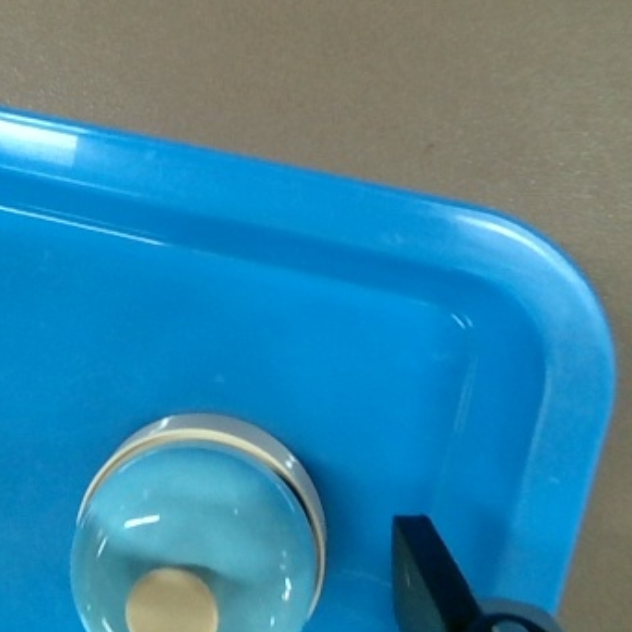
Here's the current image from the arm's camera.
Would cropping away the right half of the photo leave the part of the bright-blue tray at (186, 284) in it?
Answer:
yes
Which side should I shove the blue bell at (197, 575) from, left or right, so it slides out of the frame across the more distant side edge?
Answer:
left
